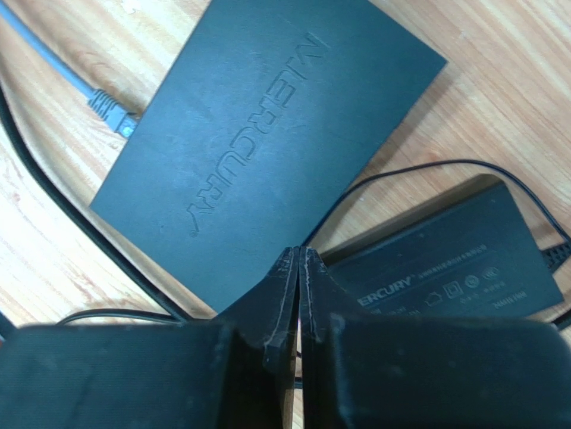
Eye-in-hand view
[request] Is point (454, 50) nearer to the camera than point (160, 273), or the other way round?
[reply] point (454, 50)
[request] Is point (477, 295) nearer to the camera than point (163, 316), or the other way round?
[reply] point (477, 295)
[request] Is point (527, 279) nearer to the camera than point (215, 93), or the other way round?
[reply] point (527, 279)
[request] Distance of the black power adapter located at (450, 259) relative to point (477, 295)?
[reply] 1.9 cm
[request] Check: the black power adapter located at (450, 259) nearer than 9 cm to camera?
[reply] no
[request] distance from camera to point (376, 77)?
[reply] 16.2 cm
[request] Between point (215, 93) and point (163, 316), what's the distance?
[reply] 13.7 cm
